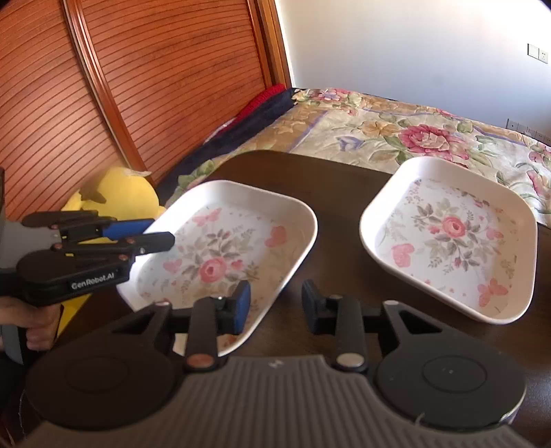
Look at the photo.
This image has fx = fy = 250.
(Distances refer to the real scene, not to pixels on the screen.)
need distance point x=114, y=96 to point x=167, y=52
21.2 cm
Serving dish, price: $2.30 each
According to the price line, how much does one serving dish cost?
$2.30
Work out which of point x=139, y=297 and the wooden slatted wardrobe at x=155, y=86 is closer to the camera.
point x=139, y=297
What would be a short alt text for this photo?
Black gripper and two floral dishes
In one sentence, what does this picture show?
Two white oval dishes with pink floral patterns are at a dark table, one of them tilted up beside a black gripper, with slatted wooden doors and flowered fabric behind.
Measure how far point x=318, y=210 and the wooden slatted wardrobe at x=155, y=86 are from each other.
66.6 cm
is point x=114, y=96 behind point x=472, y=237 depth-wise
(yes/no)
yes
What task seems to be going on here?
Handling a floral dish
